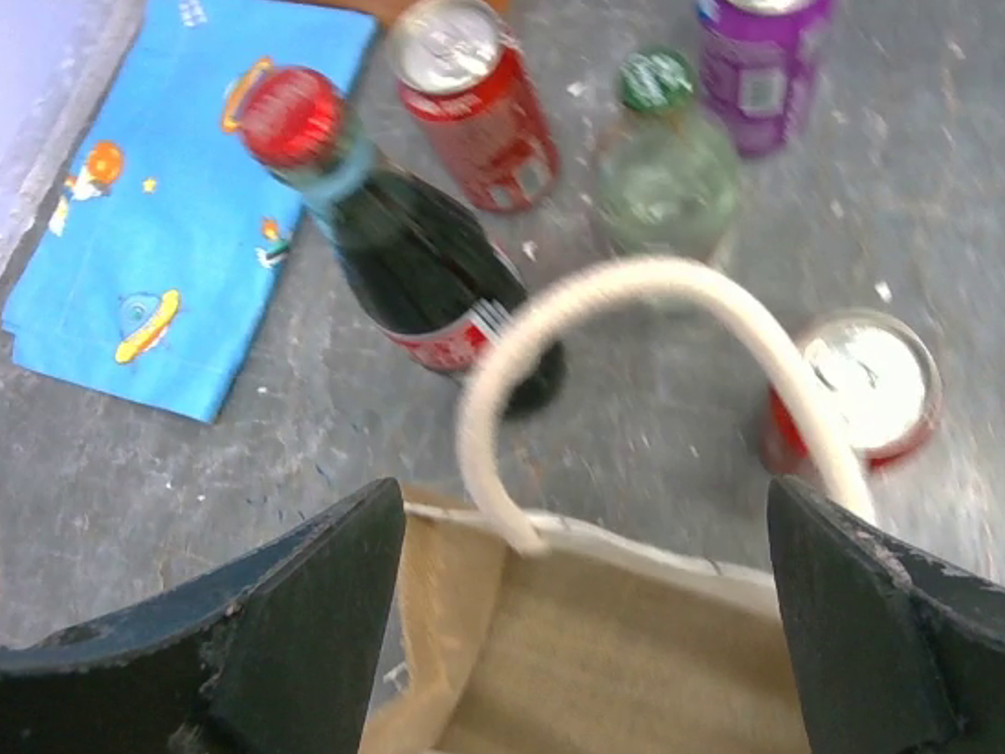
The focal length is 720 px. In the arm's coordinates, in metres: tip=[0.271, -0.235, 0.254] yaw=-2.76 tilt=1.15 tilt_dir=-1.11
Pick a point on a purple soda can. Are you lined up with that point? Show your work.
Purple soda can: at (767, 10)
Spot straight below the gripper: (666, 552)
Gap right in the picture ≈ 0.062 m
Gap up in the picture ≈ 0.227 m
Picture right, in the arm's axes = (cos(yaw), sin(yaw)) = (cos(-2.76), sin(-2.76)) = (-0.928, -0.372)
Picture up, in the arm's axes = (-sin(yaw), cos(yaw)) = (0.372, -0.928)
Move = gap right × picture right + gap up × picture up = 0.062 × (-0.928, -0.372) + 0.227 × (0.372, -0.928) = (0.027, -0.234) m
New position = tip + move = (0.271, -0.235) + (0.027, -0.234) = (0.298, -0.469) m
Distance to move = √(0.027² + (-0.234)²) = 0.236 m
Lined up (within 0.02 m)? 0.236 ≥ 0.02, so no
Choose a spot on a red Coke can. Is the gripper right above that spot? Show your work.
Red Coke can: at (464, 87)
Spot straight below the gripper: (666, 552)
Gap right in the picture ≈ -0.076 m
Gap up in the picture ≈ 0.205 m
Picture right, in the arm's axes = (cos(yaw), sin(yaw)) = (cos(-2.76), sin(-2.76)) = (-0.928, -0.372)
Picture up, in the arm's axes = (-sin(yaw), cos(yaw)) = (0.372, -0.928)
Move = gap right × picture right + gap up × picture up = -0.076 × (-0.928, -0.372) + 0.205 × (0.372, -0.928) = (0.147, -0.162) m
New position = tip + move = (0.271, -0.235) + (0.147, -0.162) = (0.418, -0.397) m
Distance to move = √(0.147² + (-0.162)²) = 0.219 m
Lined up (within 0.02 m)? 0.219 ≥ 0.02, so no
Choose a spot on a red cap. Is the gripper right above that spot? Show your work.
Red cap: at (290, 116)
Spot straight below the gripper: (666, 552)
Gap right in the picture ≈ -0.073 m
Gap up in the picture ≈ 0.096 m
Picture right, in the arm's axes = (cos(yaw), sin(yaw)) = (cos(-2.76), sin(-2.76)) = (-0.928, -0.372)
Picture up, in the arm's axes = (-sin(yaw), cos(yaw)) = (0.372, -0.928)
Move = gap right × picture right + gap up × picture up = -0.073 × (-0.928, -0.372) + 0.096 × (0.372, -0.928) = (0.103, -0.062) m
New position = tip + move = (0.271, -0.235) + (0.103, -0.062) = (0.374, -0.297) m
Distance to move = √(0.103² + (-0.062)²) = 0.120 m
Lined up (within 0.02 m)? 0.120 ≥ 0.02, so no
